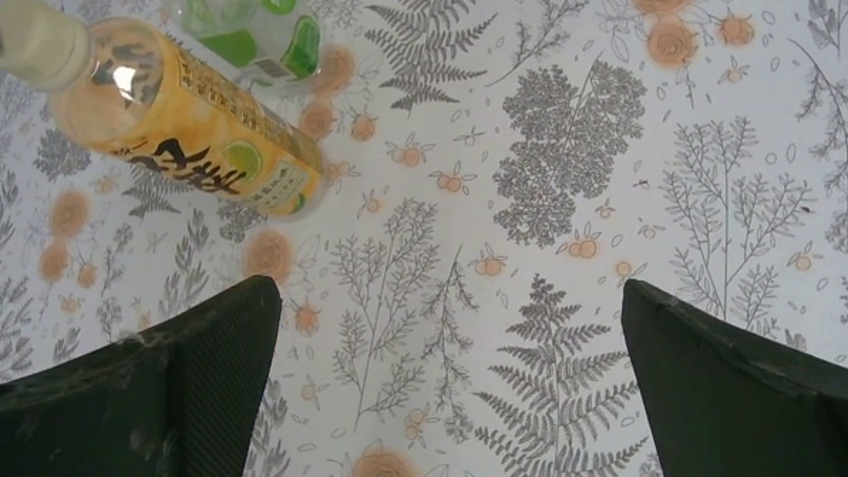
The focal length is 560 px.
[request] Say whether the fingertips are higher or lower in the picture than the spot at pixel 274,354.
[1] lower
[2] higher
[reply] [2]
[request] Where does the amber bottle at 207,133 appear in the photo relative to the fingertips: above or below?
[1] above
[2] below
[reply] [1]
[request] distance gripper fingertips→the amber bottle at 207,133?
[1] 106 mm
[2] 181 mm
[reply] [2]
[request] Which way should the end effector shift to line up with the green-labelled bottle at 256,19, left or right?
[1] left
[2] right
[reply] [1]
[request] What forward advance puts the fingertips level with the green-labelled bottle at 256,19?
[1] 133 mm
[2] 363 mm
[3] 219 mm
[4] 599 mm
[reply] [3]
